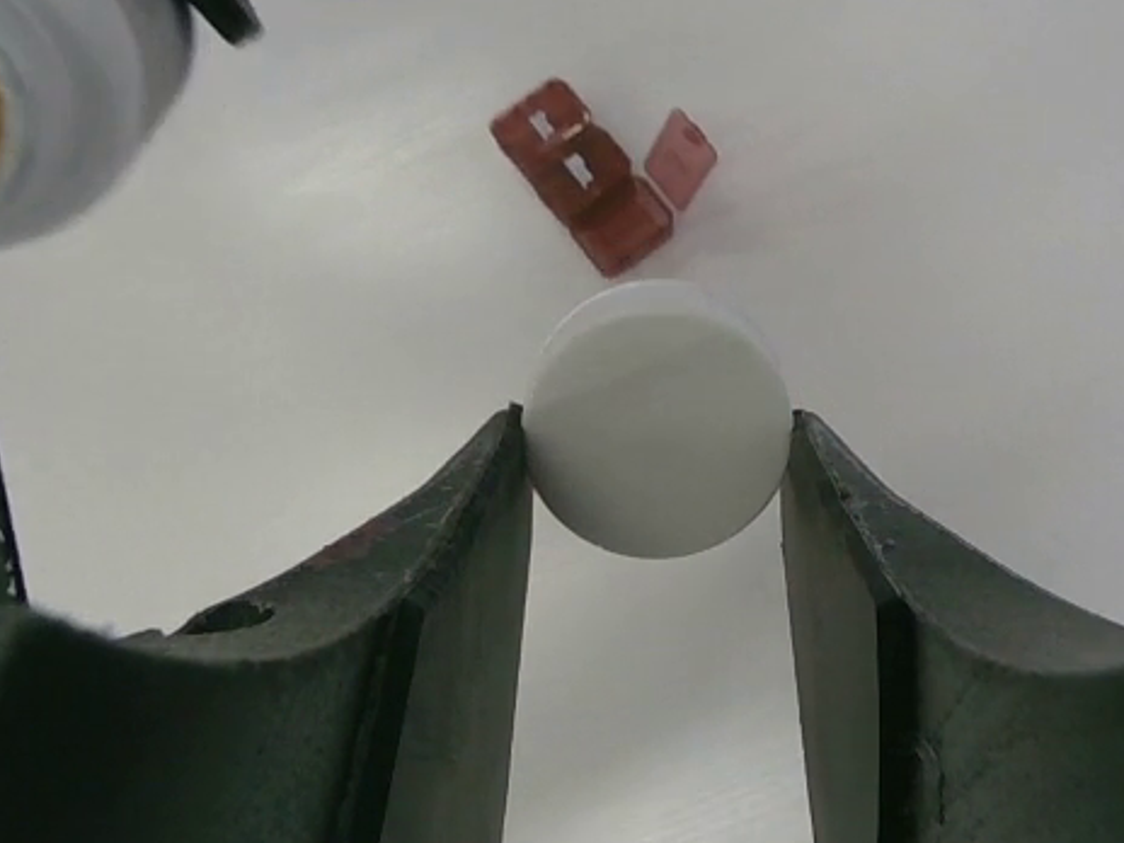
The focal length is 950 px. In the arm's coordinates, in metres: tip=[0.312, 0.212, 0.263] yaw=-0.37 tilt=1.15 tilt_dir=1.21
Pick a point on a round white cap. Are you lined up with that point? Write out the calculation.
Round white cap: pixel (655, 420)
Spot straight below the gripper: (664, 434)
Gap right in the image ~ -0.001 m
Gap up in the image ~ 0.000 m
Image right, in the arm's axes = (cos(yaw), sin(yaw)) = (cos(-0.37), sin(-0.37)) = (0.932, -0.362)
Image up, in the arm's axes = (-sin(yaw), cos(yaw)) = (0.362, 0.932)
Move = gap right * image right + gap up * image up = -0.001 * (0.932, -0.362) + 0.000 * (0.362, 0.932) = (-0.001, 0.000) m
Goal = tip + move = (0.312, 0.212) + (-0.001, 0.000) = (0.311, 0.212) m
Length of the move = sqrt((-0.001)**2 + 0.000**2) = 0.001 m
Lined up (within 0.02 m)? 0.001 < 0.02, so yes
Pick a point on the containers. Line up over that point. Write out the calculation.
Containers: pixel (599, 178)
Spot straight below the gripper: (664, 434)
Gap right in the image ~ -0.033 m
Gap up in the image ~ 0.141 m
Image right, in the arm's axes = (cos(yaw), sin(yaw)) = (cos(-0.37), sin(-0.37)) = (0.932, -0.362)
Image up, in the arm's axes = (-sin(yaw), cos(yaw)) = (0.362, 0.932)
Move = gap right * image right + gap up * image up = -0.033 * (0.932, -0.362) + 0.141 * (0.362, 0.932) = (0.020, 0.143) m
Goal = tip + move = (0.312, 0.212) + (0.020, 0.143) = (0.332, 0.355) m
Length of the move = sqrt(0.020**2 + 0.143**2) = 0.144 m
Lined up to begin with (within 0.02 m)? 0.144 >= 0.02, so no
